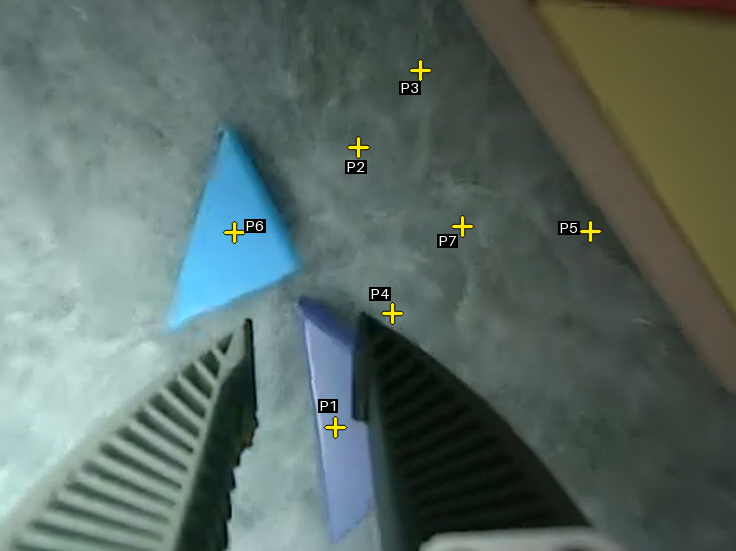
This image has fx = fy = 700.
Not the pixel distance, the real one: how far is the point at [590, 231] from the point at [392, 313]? about 0.051 m
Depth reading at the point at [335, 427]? about 0.174 m
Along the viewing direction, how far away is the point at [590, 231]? about 0.169 m
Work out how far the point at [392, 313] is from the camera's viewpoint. about 0.174 m
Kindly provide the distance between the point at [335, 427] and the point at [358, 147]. about 0.068 m
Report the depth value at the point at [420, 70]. about 0.155 m
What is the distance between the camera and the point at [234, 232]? about 0.159 m
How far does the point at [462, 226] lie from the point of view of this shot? about 0.168 m
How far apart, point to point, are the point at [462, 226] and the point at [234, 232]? about 0.054 m
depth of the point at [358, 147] about 0.160 m
